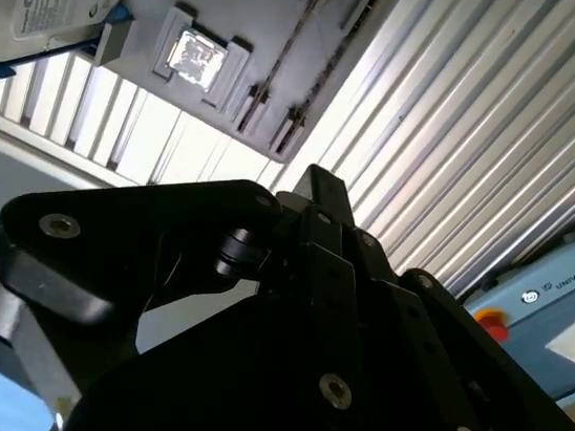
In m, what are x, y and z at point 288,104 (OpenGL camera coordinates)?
(0.001, 0.092, -0.339)

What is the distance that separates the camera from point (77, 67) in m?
0.342

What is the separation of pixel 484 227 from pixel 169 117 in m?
0.314

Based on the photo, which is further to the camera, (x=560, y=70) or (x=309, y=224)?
(x=560, y=70)

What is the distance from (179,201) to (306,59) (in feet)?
0.839

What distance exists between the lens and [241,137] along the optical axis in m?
0.356

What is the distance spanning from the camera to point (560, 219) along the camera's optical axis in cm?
39.0

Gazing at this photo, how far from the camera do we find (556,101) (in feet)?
1.084

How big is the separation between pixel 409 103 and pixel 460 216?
127 mm

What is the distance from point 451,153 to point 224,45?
0.703ft

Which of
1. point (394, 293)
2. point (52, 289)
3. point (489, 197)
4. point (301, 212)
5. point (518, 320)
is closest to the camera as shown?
point (52, 289)

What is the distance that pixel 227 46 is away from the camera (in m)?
0.314

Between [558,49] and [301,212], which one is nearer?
[301,212]

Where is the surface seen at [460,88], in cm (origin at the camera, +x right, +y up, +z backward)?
(14.2, 10.4, -33.1)

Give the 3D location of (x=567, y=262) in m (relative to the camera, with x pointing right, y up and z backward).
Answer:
(0.258, -0.044, -0.370)

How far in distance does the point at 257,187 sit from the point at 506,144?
0.314 meters

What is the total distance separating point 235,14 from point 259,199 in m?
0.244

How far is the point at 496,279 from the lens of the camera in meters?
0.417

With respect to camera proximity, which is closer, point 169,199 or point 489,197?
point 169,199

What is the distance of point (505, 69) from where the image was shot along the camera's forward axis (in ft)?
1.051

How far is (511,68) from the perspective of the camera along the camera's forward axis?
32.0cm

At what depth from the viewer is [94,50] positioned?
0.984 ft

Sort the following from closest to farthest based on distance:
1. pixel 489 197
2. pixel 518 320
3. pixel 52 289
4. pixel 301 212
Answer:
pixel 52 289
pixel 301 212
pixel 489 197
pixel 518 320
